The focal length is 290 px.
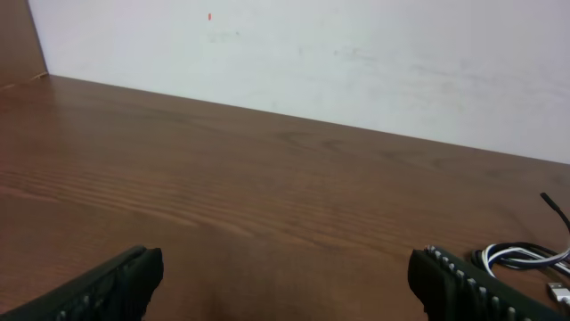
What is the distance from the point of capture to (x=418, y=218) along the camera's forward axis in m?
0.39

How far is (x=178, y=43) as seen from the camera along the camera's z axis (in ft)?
1.86

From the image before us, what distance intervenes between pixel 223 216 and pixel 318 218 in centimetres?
11.6

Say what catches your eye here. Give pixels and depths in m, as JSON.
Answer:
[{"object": "white wall", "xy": [356, 53], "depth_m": 0.548}]

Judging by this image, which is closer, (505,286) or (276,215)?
(505,286)

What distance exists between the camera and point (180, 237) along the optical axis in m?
0.30

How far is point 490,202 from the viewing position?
447 mm

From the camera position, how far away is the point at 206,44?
56.3 cm

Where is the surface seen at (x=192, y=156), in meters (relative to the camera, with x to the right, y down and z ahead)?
(-0.143, -0.007, 0.438)

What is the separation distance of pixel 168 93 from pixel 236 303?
1.647 ft

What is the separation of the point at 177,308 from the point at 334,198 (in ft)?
0.77

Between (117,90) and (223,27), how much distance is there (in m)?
0.26

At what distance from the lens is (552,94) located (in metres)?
0.55

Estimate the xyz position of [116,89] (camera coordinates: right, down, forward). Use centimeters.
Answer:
(-36.1, -15.0, 60.6)

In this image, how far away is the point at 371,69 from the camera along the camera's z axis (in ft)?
1.83

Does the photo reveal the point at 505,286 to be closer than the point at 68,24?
Yes

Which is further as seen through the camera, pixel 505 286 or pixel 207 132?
pixel 207 132

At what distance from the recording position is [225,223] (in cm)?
33.2
